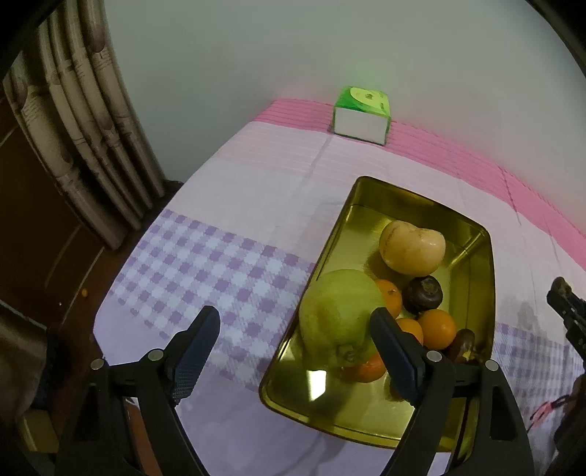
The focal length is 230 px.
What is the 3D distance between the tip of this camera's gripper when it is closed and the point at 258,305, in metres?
0.08

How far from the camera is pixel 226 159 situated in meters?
0.32

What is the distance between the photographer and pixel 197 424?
0.14 meters

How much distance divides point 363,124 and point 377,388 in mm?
372

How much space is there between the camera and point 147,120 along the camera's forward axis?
2.125ft

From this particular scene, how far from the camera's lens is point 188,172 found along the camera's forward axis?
0.84 m

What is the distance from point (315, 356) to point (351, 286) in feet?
0.16

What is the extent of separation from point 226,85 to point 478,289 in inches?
26.43

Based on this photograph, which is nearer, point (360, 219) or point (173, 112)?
point (360, 219)

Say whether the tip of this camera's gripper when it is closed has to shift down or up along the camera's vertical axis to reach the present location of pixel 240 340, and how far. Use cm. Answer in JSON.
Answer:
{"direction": "down", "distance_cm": 4.8}

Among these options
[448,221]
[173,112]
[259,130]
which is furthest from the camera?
[173,112]

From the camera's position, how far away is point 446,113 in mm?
328

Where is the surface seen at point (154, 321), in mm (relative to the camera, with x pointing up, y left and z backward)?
(-76, 145, -193)

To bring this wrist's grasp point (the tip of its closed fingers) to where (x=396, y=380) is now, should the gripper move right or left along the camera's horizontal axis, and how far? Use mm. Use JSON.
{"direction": "right", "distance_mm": 42}

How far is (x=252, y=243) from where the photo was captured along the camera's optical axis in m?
0.24

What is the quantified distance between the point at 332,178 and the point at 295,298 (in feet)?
0.57

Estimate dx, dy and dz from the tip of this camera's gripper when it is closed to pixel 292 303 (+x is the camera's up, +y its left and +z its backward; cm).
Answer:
(-1.6, 0.1, -7.5)

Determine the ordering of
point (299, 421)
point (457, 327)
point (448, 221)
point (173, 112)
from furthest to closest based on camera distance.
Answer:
point (173, 112)
point (448, 221)
point (457, 327)
point (299, 421)

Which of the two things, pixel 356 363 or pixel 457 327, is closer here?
pixel 356 363

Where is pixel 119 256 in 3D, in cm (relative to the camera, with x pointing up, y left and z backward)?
(-3.8, 81.3, -82.3)

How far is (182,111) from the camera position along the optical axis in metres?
0.58

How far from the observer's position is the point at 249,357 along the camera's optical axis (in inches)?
7.06

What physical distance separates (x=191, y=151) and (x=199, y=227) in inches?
25.48

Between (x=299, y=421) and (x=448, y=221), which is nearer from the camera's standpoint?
(x=299, y=421)

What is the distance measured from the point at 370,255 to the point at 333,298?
0.408 feet

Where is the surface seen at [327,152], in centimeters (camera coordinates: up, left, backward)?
(14.9, -5.3, -32.7)

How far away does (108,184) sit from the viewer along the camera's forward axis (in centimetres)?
64.5
